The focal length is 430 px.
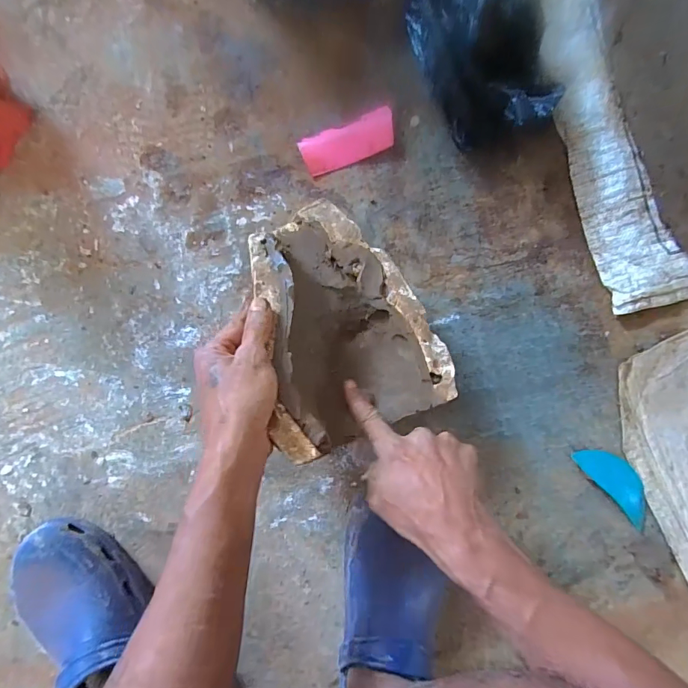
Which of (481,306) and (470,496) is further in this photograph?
(481,306)

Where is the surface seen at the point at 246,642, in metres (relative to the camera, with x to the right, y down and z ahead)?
(-0.113, 0.345, 0.492)

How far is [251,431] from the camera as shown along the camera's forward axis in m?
0.329

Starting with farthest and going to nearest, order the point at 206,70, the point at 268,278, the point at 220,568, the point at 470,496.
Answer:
the point at 206,70 > the point at 268,278 > the point at 470,496 > the point at 220,568

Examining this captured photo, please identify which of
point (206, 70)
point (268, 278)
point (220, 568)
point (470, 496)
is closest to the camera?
point (220, 568)

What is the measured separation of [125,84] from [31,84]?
0.096m

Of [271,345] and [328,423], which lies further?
[328,423]

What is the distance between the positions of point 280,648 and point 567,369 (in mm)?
470

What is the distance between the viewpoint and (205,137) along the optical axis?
0.474 m

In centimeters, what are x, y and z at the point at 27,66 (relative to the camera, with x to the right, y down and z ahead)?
(-34.2, -29.9, 45.9)

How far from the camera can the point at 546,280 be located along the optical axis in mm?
496

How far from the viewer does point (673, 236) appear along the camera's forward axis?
1.614 feet

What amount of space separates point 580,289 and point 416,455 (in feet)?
0.955

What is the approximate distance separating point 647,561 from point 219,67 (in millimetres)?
749

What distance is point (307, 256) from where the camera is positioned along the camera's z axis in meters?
0.434

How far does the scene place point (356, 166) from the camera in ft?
1.589

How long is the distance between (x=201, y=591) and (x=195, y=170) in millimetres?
413

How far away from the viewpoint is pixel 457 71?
44.4 cm

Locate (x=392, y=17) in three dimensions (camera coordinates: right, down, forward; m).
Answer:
(0.053, -0.358, 0.466)

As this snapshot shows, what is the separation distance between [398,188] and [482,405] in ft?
0.885

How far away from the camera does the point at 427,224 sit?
490 millimetres

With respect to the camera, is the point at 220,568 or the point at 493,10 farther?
the point at 493,10

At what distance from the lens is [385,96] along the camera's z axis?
0.479m
